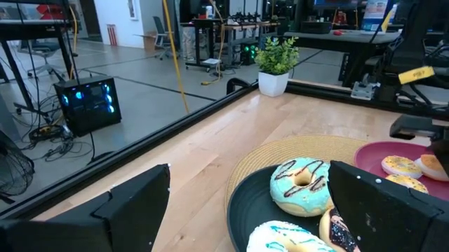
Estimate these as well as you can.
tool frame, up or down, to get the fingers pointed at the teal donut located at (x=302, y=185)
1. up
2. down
2.
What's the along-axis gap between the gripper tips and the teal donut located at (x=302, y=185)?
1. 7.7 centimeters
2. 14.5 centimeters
2.
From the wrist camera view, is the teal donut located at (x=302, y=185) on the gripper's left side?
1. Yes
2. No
2.
